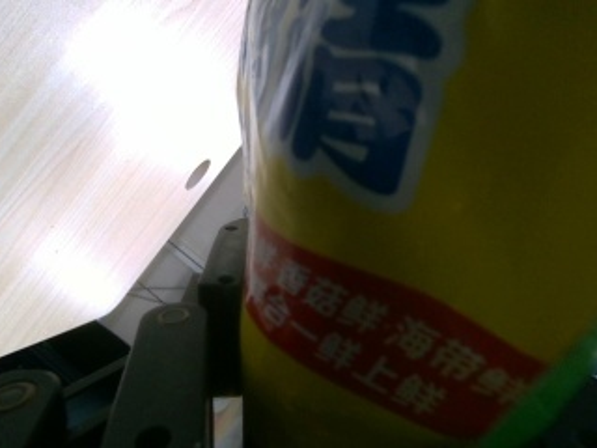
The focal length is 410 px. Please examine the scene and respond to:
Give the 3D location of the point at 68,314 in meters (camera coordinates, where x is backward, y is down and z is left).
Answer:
(-0.473, 0.110, 0.279)

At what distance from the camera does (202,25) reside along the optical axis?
30.6 cm

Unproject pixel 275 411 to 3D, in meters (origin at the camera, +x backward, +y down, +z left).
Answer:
(-0.069, 0.032, 0.004)

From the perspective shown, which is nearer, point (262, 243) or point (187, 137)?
point (262, 243)

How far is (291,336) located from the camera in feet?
0.206

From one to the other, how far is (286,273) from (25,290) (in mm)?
372

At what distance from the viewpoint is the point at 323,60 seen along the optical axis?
52mm

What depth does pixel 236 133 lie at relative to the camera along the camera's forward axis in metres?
0.565

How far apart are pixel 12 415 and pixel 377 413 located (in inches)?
2.07

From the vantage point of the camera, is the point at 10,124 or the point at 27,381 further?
the point at 10,124

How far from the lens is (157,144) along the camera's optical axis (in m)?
0.375

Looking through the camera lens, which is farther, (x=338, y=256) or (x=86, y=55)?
(x=86, y=55)

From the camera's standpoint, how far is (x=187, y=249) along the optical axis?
1.383 metres

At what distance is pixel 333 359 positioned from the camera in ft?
0.200

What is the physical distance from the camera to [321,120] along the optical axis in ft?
0.175

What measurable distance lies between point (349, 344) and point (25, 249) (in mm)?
324

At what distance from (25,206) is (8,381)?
25.0 cm

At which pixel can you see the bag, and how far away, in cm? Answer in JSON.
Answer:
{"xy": [443, 232], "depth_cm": 5.2}
